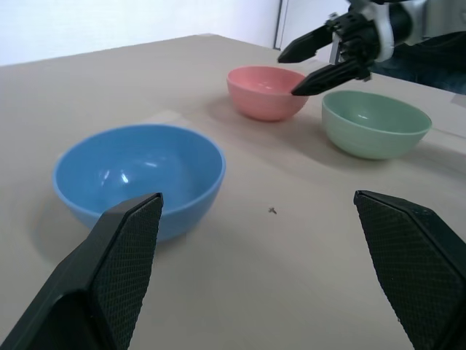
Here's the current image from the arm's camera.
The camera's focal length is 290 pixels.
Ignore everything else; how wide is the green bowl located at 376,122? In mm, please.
113 millimetres
